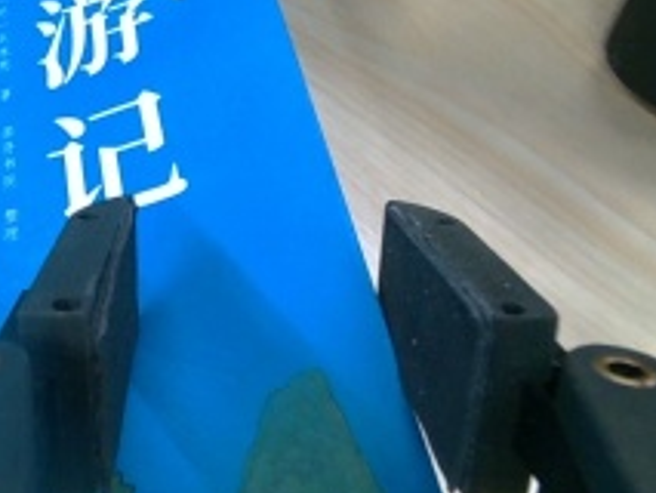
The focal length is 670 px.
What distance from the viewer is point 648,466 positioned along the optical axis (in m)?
0.058

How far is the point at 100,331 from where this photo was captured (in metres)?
0.068

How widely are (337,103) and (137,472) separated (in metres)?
0.110

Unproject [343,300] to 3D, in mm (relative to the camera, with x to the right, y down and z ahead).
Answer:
(2, 7, 95)

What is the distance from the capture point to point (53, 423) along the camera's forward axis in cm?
6.7

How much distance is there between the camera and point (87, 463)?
69 mm

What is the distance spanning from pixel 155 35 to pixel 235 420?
2.97 inches

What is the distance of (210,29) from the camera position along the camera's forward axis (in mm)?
122

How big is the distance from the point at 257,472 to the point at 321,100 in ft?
0.354

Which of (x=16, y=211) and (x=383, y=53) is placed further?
(x=383, y=53)

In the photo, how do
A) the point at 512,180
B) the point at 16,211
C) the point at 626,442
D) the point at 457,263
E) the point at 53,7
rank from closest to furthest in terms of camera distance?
the point at 626,442
the point at 457,263
the point at 16,211
the point at 53,7
the point at 512,180

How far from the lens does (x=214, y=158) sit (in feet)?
0.340

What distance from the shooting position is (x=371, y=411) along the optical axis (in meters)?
0.089

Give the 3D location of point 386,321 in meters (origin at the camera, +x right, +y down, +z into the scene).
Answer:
(0.007, 0.010, 0.096)

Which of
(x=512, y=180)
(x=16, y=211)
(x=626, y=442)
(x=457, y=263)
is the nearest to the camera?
(x=626, y=442)

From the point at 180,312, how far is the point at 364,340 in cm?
2.6

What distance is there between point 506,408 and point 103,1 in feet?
0.360

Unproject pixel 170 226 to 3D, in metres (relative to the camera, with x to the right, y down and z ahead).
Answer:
(-0.024, -0.003, 0.098)

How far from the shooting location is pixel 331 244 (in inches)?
3.85

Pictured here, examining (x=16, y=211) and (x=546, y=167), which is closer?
(x=16, y=211)

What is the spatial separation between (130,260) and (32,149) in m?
0.040

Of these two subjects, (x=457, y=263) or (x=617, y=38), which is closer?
(x=457, y=263)

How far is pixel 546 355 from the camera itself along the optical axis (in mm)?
73
